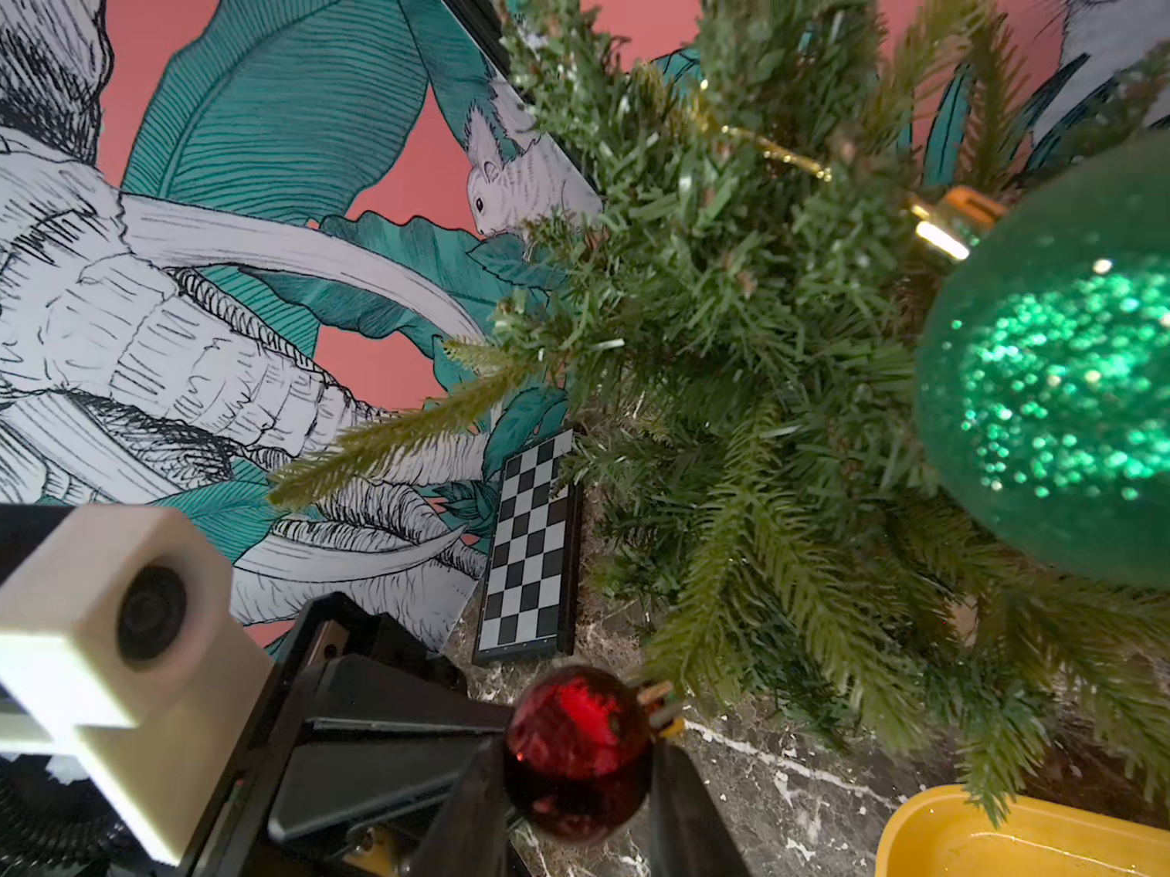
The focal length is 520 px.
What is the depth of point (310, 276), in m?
0.581
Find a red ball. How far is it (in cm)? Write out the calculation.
Position in the image: (579, 741)
Opposite edges: (506, 754), (651, 754)
Size in pixels = 651 − 506 = 145 px
Real size ≈ 2.5 cm
Depth = focal length × real size / size in pixels = 520 × 2.5 / 145 = 9.0 cm
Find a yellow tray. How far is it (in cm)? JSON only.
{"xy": [1068, 866], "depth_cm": 26.9}
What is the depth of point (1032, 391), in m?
0.068
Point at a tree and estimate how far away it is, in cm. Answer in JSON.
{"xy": [780, 512], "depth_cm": 16.0}
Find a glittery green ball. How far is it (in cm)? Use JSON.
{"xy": [1120, 349], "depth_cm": 6.1}
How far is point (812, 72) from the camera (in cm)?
11.6
